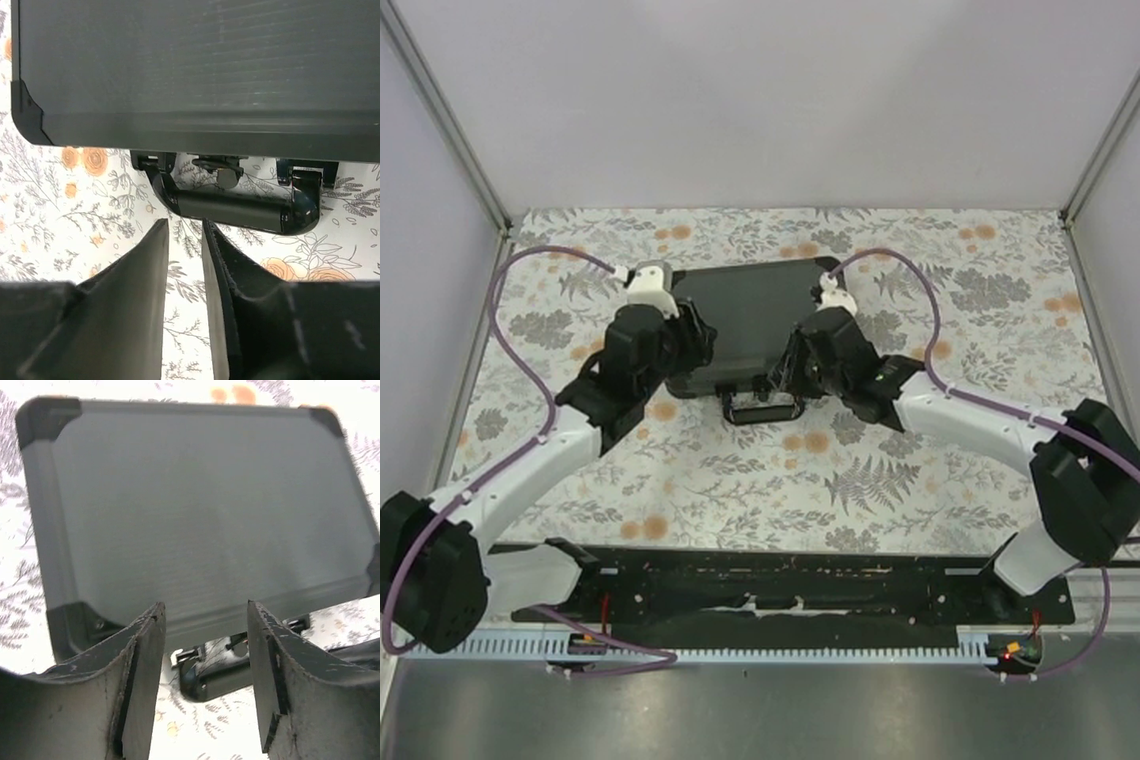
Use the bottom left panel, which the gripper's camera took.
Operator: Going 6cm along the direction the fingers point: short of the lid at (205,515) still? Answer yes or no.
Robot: yes
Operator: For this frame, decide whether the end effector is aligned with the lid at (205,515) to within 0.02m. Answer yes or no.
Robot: no
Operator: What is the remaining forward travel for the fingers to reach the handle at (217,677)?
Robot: approx. 3.4cm
